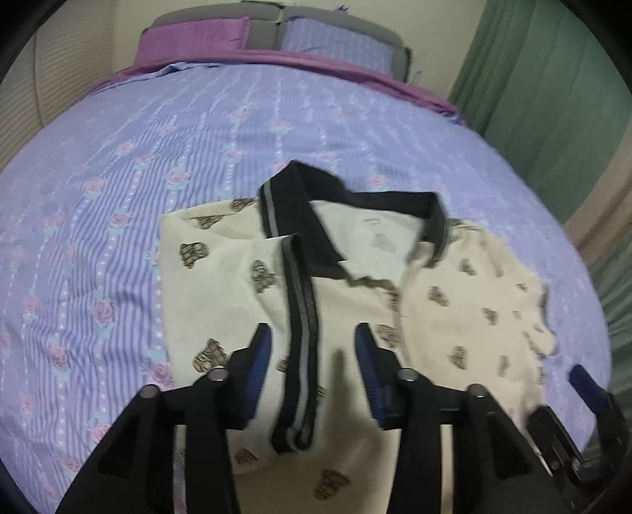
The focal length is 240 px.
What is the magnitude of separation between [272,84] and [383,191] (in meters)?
0.394

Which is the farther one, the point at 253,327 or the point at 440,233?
the point at 440,233

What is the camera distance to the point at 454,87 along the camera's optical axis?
147.8 centimetres

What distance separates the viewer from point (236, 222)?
17.6 centimetres

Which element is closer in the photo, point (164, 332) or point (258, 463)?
point (258, 463)

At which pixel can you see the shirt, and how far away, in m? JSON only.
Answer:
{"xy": [221, 285], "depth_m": 0.145}

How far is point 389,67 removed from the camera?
111.4 cm

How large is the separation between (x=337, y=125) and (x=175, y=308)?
321 millimetres

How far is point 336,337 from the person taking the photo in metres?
0.154

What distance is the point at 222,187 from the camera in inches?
7.82

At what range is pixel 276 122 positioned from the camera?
27.7 centimetres

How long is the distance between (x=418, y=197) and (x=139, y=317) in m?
0.278

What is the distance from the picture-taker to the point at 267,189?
18.6 centimetres

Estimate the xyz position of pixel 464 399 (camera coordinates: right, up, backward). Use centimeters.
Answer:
(5.1, -4.5, -6.2)

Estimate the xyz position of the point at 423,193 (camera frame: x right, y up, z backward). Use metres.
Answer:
(0.122, 0.082, -0.243)

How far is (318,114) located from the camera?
325mm

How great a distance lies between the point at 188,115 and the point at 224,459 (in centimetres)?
40.2

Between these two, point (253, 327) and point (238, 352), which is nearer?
point (238, 352)
